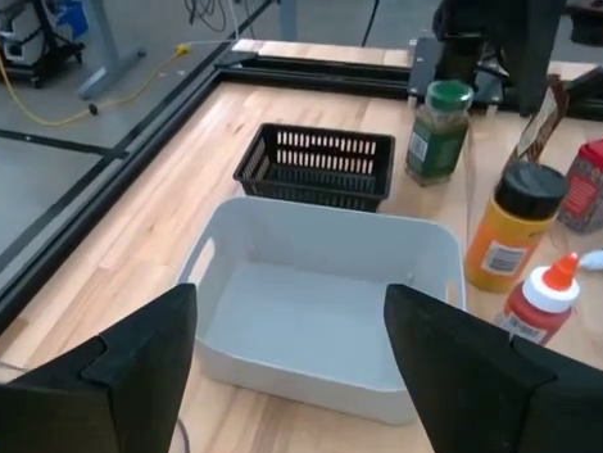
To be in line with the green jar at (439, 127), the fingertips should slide 0.18 m right.
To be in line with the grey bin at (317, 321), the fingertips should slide 0.04 m right.
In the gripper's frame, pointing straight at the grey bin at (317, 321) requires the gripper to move down.
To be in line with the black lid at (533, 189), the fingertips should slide 0.19 m right.
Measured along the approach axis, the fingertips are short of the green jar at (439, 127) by 0.35 m.
